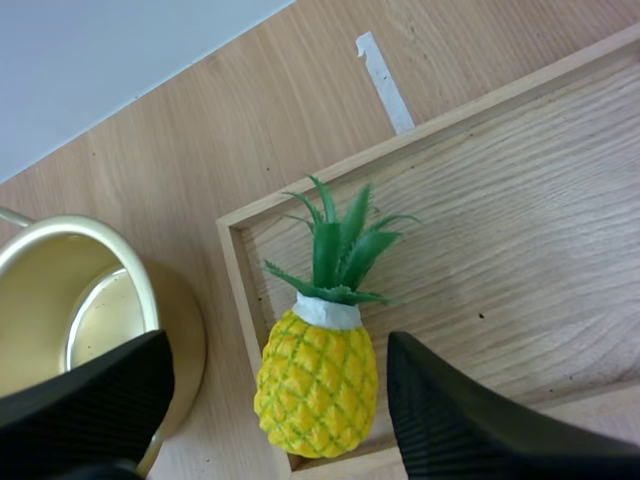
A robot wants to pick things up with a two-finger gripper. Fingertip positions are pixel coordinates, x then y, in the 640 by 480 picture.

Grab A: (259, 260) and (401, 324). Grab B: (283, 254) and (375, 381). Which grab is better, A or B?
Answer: A

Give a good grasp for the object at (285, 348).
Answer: [[273, 302], [399, 330]]

